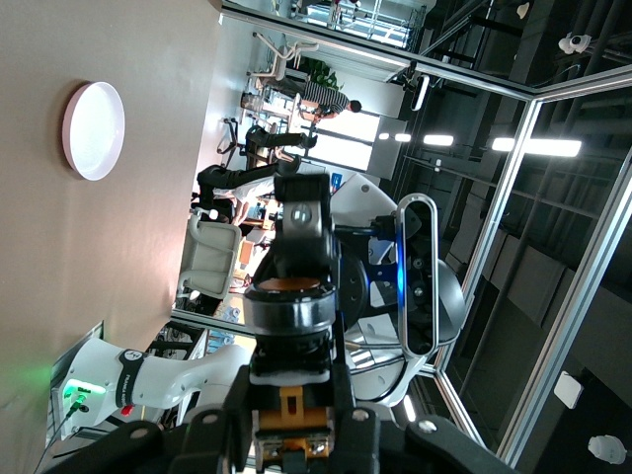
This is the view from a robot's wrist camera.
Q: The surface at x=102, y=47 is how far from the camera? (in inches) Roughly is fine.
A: 28 inches
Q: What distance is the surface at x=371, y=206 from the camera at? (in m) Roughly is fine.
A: 0.31 meters
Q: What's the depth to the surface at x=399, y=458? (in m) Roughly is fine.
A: 0.11 meters
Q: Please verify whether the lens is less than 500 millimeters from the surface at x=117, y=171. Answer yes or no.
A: No
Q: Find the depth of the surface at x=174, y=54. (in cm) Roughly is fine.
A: 105 centimeters
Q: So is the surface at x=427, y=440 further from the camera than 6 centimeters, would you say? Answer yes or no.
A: Yes
